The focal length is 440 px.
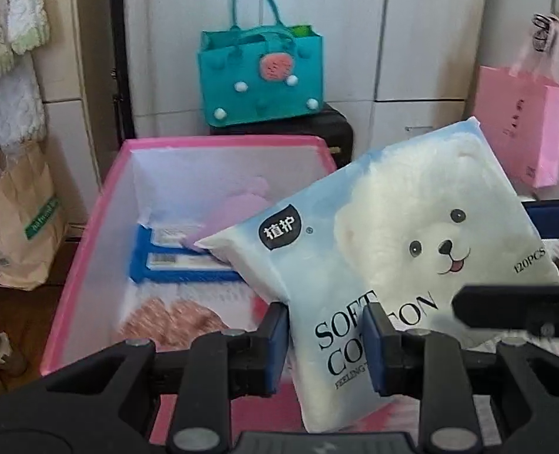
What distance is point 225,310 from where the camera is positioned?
1.240 feet

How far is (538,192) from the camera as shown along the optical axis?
38.72 inches

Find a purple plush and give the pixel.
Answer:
[241,204]

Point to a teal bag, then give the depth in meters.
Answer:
[261,78], 0.937 meters

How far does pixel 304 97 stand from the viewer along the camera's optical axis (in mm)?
997

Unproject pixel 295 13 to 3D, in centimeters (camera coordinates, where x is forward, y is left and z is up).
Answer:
(102.8, -3.3, 54.5)

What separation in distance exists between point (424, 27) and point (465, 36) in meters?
0.151

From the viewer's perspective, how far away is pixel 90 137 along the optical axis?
47.48 inches

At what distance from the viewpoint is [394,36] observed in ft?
3.652

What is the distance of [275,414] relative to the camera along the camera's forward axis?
0.723 feet

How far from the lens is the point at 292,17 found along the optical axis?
3.390 feet

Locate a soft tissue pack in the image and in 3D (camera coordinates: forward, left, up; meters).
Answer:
(408,260), at (0.163, -0.049, -0.013)

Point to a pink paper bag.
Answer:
(520, 125)

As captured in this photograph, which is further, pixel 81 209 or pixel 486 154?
pixel 81 209

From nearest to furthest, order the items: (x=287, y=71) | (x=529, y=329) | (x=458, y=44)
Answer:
(x=529, y=329), (x=287, y=71), (x=458, y=44)

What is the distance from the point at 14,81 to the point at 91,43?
26.0 centimetres

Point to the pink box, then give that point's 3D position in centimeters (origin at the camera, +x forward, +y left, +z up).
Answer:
(91, 260), at (29.2, 13.4, -2.4)

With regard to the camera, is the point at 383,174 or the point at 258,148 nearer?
the point at 383,174

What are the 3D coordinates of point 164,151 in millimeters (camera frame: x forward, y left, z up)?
(421, 114, 73)

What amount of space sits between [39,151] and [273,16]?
0.734 meters

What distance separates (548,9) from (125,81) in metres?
1.107

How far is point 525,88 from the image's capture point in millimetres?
908
